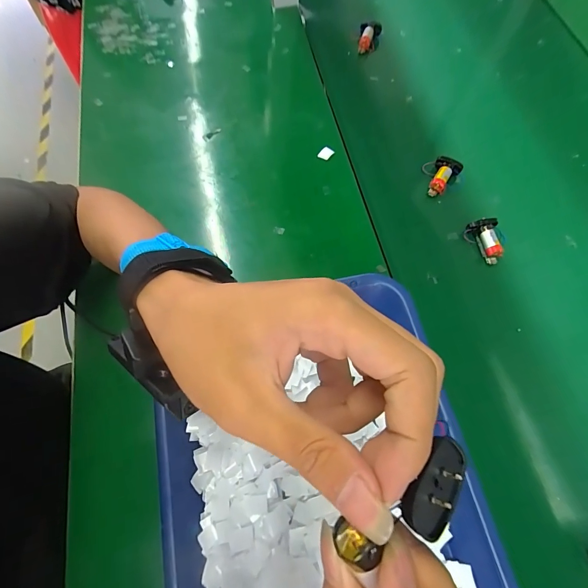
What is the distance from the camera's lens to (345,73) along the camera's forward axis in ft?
1.757

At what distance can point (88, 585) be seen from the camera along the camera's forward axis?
280mm

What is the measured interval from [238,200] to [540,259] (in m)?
0.367

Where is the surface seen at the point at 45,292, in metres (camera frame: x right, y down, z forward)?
(-0.212, -0.001, 0.290)

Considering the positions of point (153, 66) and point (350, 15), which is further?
point (350, 15)

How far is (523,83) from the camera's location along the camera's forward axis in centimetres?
50.0

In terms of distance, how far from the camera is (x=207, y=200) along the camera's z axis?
0.411 meters

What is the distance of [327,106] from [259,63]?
126 millimetres

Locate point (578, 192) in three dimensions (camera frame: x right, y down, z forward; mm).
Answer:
(354, -126, 423)

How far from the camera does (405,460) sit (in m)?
0.110

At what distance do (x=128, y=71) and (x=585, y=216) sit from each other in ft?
2.115

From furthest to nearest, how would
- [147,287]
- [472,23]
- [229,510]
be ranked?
[472,23]
[229,510]
[147,287]

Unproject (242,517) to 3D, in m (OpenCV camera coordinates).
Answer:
(-0.043, 0.185, 0.282)

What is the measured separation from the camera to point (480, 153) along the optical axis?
453 millimetres

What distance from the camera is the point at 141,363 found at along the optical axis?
0.618ft

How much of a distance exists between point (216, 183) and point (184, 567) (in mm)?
386

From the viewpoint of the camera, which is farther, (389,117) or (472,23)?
(472,23)

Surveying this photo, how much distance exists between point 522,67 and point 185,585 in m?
0.750

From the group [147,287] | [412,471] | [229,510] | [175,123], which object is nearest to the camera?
[412,471]

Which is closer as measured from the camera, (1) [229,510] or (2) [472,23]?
(1) [229,510]

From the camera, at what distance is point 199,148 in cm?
44.5

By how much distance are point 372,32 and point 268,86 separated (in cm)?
19.0

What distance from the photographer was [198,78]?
0.494 m
